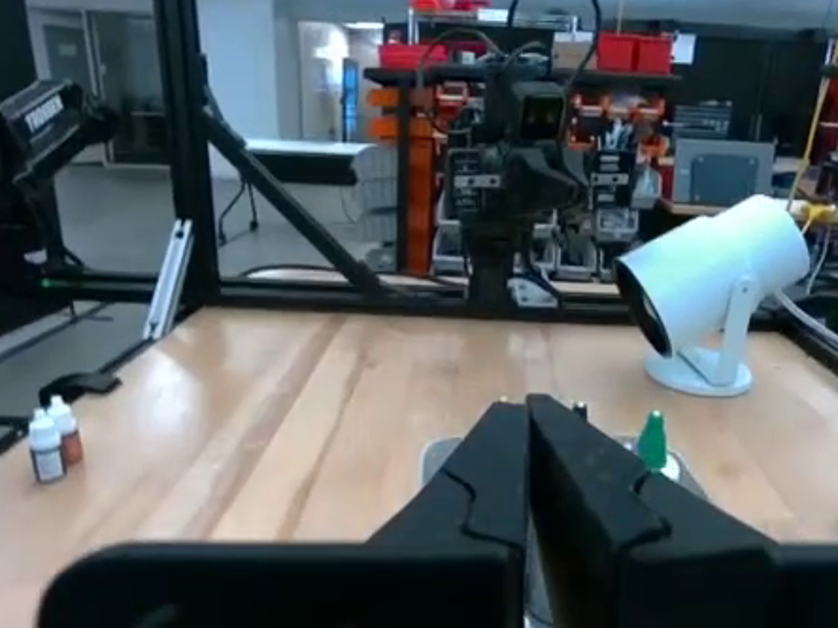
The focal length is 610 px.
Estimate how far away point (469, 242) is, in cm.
73.7
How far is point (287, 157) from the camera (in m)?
3.566
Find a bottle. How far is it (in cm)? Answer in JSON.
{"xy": [44, 434], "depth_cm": 40.5}
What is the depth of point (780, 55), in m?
3.923
